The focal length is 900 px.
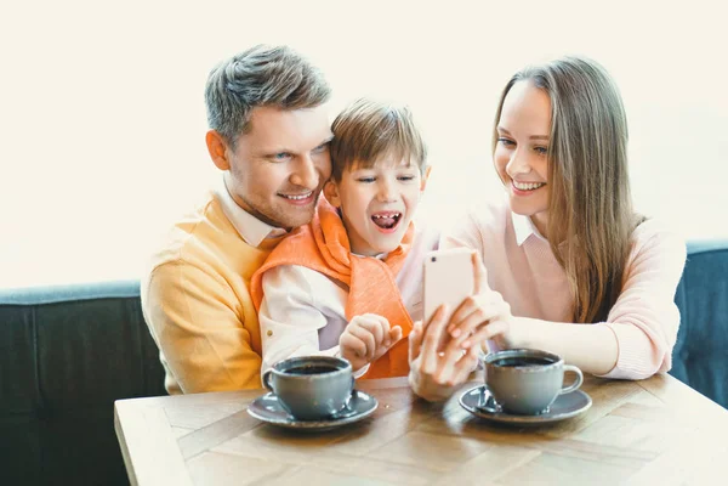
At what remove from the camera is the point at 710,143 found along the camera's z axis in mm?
3105

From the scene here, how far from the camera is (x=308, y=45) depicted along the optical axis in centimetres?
249

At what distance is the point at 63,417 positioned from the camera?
206 centimetres

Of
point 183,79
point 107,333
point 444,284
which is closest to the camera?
point 444,284

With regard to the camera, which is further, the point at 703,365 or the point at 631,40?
the point at 631,40

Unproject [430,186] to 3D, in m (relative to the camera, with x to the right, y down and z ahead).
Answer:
(0.21, -0.18, 2.82)

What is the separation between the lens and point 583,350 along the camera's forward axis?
1494 mm

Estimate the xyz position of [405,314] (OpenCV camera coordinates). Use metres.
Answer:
(0.08, 0.14, 1.78)

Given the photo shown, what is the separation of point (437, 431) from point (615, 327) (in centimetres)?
45

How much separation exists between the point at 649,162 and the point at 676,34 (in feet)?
1.39

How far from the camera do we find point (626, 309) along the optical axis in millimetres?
1618

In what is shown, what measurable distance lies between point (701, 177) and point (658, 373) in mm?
1766

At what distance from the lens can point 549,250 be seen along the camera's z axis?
1.89 metres

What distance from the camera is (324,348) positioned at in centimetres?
179

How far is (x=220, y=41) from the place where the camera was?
2.46m

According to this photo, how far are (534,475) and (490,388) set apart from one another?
0.19 metres

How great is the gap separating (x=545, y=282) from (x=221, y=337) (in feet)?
2.24

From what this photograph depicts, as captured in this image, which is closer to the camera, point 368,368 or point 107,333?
point 368,368

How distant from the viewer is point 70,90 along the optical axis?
246cm

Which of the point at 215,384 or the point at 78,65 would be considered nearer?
the point at 215,384

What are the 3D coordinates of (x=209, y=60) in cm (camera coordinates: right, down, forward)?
(-43, -50, 247)

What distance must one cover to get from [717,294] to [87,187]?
174cm

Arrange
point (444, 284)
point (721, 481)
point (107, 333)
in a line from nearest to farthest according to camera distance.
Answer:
1. point (721, 481)
2. point (444, 284)
3. point (107, 333)
